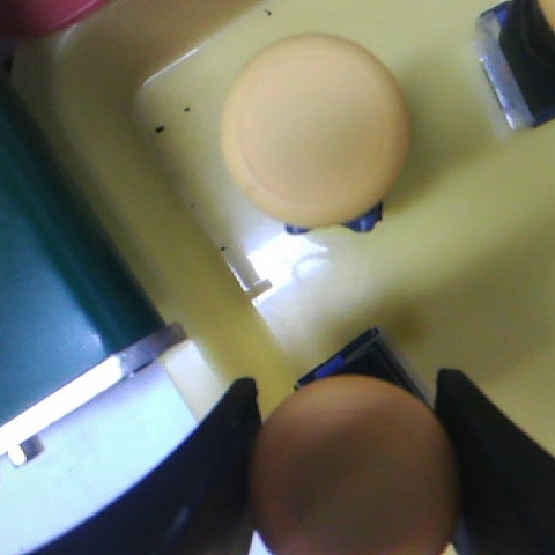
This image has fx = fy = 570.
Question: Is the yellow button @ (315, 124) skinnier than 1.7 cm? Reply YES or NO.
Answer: NO.

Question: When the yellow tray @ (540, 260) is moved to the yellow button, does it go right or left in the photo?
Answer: Left.

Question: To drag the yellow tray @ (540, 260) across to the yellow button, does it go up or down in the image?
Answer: Up.

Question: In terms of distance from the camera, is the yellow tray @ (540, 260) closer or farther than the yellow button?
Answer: Farther.

